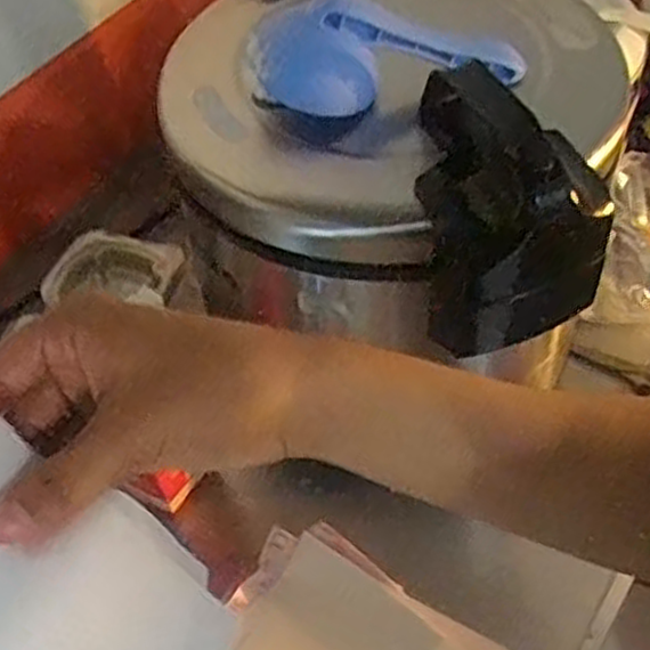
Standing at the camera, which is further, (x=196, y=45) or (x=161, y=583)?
(x=196, y=45)

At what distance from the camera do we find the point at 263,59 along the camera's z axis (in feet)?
2.082

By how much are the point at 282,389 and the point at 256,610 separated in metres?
0.480

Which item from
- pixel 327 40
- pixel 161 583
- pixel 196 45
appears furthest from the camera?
pixel 196 45

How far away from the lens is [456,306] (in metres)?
0.633

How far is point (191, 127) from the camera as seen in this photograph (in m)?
0.674

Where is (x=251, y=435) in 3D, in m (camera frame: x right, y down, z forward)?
(-0.028, 0.043, 0.332)

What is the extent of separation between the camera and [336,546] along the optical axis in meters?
0.760

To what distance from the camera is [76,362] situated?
33.2 centimetres

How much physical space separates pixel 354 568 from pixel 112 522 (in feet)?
1.512

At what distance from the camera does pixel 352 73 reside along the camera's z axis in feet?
2.120

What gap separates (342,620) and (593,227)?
394 mm

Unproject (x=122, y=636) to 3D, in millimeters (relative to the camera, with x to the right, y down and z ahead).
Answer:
(-76, 118, 320)

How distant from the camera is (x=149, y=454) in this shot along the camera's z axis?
0.322m

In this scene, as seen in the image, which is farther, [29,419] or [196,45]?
[196,45]

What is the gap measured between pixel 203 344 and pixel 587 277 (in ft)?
1.145

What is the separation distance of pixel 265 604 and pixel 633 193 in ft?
1.938

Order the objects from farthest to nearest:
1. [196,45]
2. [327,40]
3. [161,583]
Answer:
[196,45], [327,40], [161,583]

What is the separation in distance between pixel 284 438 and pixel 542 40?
1.624 ft

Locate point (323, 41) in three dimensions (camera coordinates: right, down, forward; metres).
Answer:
(0.000, -0.197, 0.638)

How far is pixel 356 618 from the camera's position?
29.08 inches

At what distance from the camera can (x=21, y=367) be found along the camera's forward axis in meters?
0.335
